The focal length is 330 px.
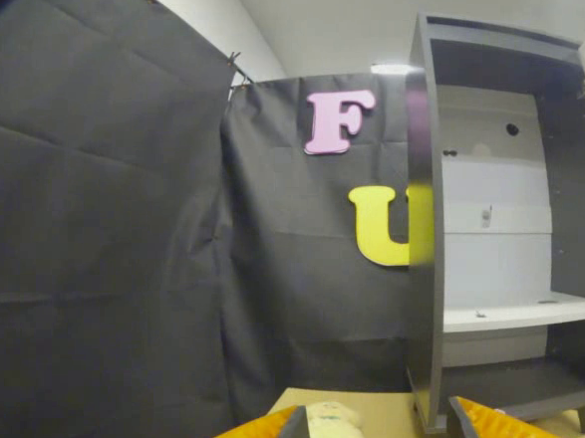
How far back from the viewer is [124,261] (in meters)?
0.808

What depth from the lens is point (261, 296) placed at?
1103mm

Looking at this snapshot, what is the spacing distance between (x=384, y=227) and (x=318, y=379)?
0.677m

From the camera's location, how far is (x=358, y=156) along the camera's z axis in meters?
1.225

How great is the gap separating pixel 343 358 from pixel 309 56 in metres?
3.204

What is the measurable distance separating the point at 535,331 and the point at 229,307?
0.981 meters

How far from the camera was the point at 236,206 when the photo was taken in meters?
1.200

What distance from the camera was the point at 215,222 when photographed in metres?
1.167

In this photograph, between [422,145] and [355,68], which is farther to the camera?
[355,68]

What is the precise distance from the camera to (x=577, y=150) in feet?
1.593

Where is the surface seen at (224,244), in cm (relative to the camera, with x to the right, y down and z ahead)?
(-25.4, 10.2, 115.9)

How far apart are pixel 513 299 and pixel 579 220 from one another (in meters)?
0.284

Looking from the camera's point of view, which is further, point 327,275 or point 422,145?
point 327,275

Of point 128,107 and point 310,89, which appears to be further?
point 310,89

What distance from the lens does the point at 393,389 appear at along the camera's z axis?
0.918 meters

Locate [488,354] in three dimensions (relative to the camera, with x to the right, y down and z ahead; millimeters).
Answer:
(456, 375, 591)

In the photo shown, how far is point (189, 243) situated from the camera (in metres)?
1.047

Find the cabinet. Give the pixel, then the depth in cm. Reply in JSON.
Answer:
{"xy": [501, 224], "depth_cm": 65.7}

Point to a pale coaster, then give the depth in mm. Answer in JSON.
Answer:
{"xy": [334, 434], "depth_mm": 459}
